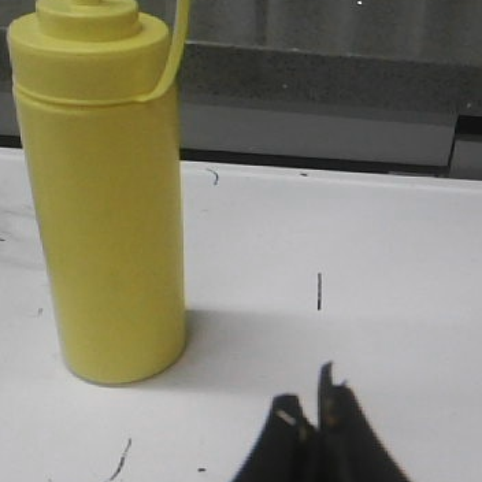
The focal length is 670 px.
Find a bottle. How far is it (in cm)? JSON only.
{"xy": [95, 62], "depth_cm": 23.7}
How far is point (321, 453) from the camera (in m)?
0.092
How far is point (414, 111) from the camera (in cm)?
51.5
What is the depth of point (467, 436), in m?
0.315
